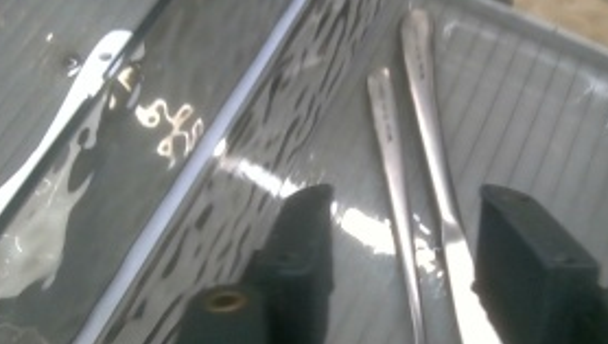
Query: The spot at pixel (36,283) closer than the fork at (414,290)? Answer yes or no.
Result: Yes.
Query: The knife at (458,257) — depth?
Result: 8 inches.
Query: Need depth of the spot at pixel (442,88) from the camera.
Result: 9 inches.
Query: In this picture, how far from the camera is the spot at pixel (235,165)?
Result: 6 inches.
